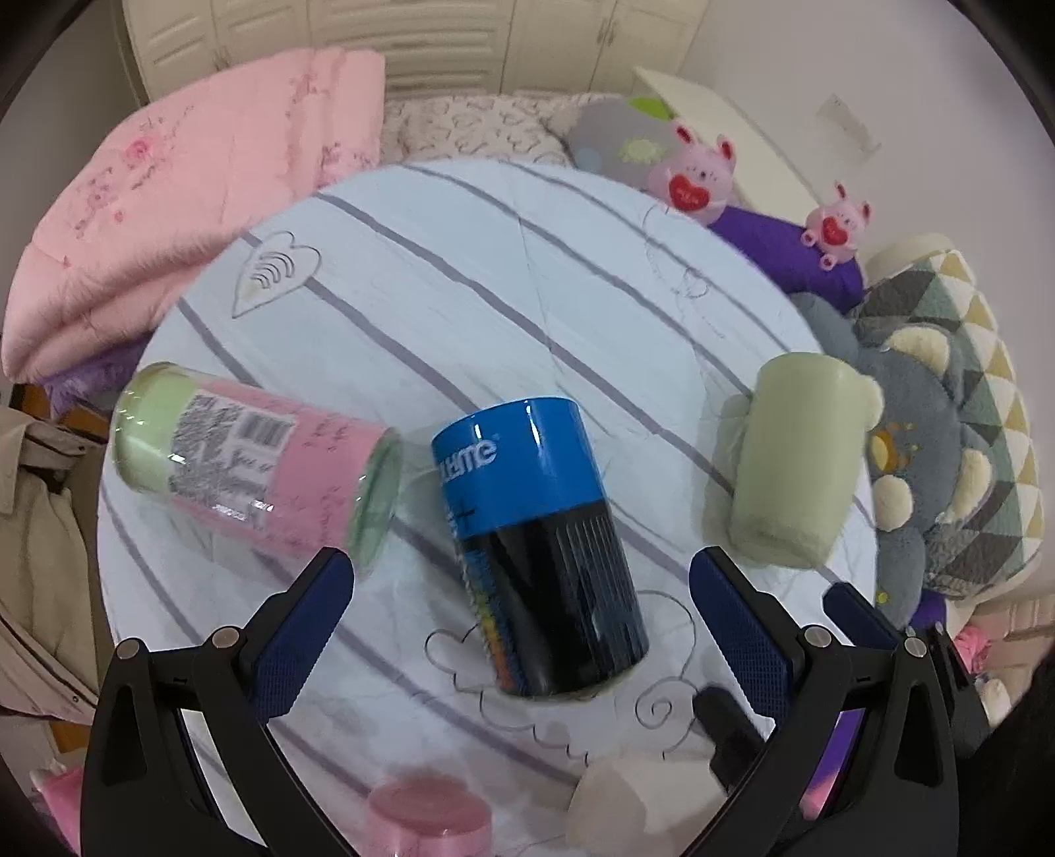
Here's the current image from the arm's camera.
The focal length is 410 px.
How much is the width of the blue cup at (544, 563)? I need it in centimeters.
5.7 centimeters.
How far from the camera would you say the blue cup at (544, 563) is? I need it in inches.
5.1 inches.
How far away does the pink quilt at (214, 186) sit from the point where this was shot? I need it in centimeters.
44.5 centimeters.
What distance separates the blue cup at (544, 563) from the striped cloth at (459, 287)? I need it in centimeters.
16.7 centimeters.
